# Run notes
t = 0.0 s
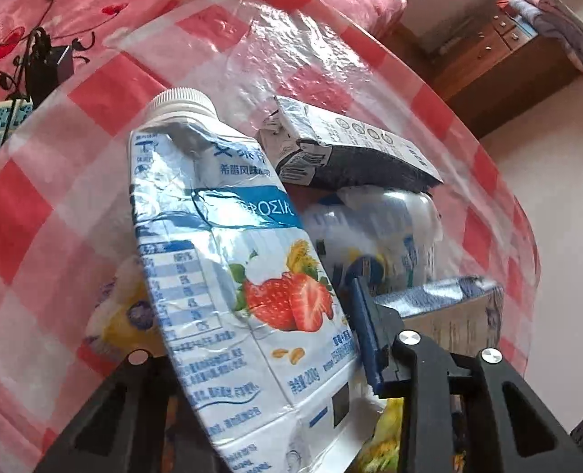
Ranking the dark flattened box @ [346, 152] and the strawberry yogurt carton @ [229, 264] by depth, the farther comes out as the dark flattened box.
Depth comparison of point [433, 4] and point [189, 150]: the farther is point [433, 4].
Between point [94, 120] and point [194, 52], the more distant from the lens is point [194, 52].
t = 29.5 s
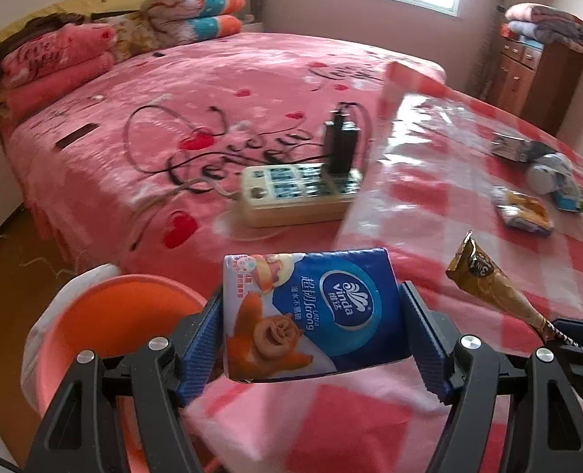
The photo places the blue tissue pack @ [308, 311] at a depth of 100 mm.
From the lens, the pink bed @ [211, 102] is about 621 mm away.
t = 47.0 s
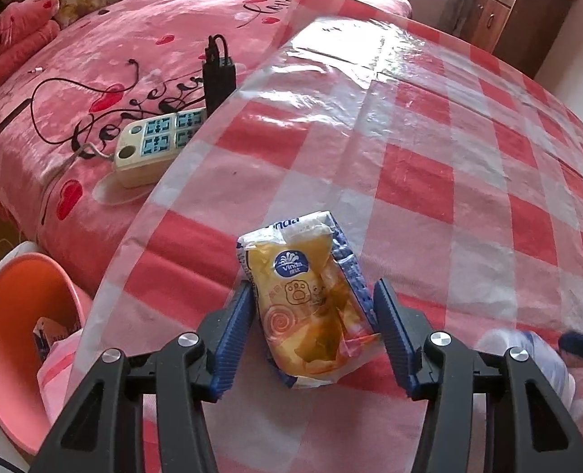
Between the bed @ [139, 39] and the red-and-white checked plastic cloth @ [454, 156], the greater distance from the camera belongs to the bed.
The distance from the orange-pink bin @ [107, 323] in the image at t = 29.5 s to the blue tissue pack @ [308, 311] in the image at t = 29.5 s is 269 mm.
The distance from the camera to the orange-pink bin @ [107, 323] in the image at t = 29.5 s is 249 mm.
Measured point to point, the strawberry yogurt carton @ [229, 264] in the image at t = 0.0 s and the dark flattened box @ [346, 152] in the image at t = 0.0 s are 96 mm apart.
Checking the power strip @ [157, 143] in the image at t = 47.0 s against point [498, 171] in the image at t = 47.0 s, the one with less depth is point [498, 171] in the image at t = 47.0 s.
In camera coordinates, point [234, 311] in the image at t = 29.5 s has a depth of 99 mm.
